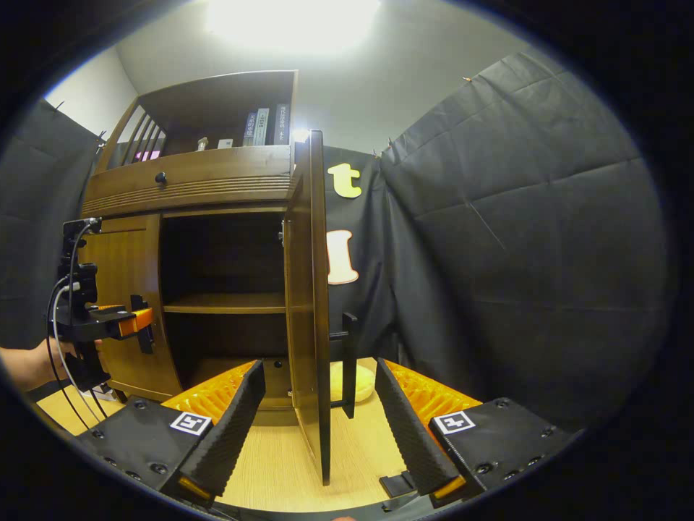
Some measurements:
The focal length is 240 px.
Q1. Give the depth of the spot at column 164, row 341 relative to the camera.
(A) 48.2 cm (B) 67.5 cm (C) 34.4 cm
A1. (C)

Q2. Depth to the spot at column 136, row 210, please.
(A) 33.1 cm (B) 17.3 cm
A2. (A)

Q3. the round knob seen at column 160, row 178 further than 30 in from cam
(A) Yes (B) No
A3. (B)

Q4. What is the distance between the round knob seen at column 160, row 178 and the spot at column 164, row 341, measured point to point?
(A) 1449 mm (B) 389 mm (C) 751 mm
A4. (B)

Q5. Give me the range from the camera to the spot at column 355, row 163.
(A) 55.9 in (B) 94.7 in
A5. (A)

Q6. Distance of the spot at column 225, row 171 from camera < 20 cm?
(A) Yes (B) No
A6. (B)

